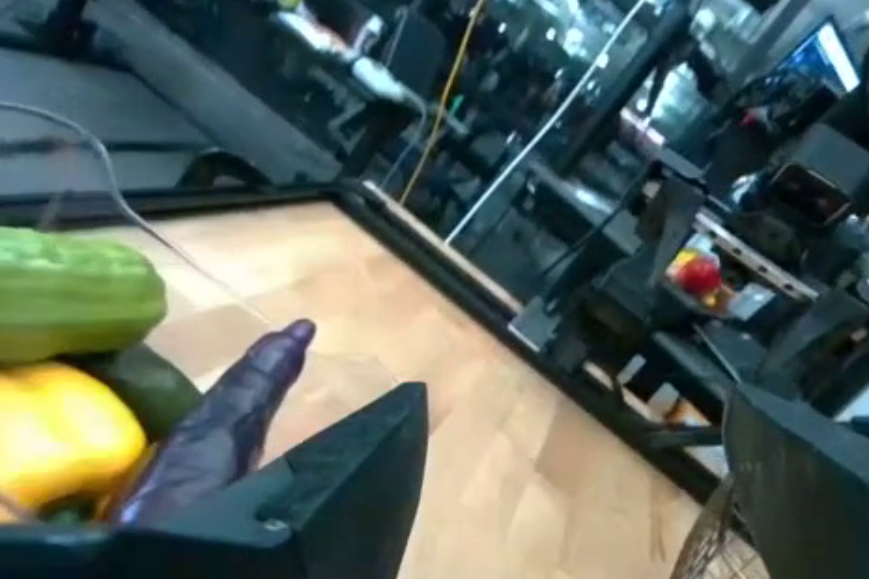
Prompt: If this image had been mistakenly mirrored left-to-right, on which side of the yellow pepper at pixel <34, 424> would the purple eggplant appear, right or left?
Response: left

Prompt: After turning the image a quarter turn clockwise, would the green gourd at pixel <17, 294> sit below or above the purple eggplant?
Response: above

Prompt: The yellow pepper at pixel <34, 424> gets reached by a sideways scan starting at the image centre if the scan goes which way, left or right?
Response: left

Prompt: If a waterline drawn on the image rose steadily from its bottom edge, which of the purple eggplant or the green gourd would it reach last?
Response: the green gourd

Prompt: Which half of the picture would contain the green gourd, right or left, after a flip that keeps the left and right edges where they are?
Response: left

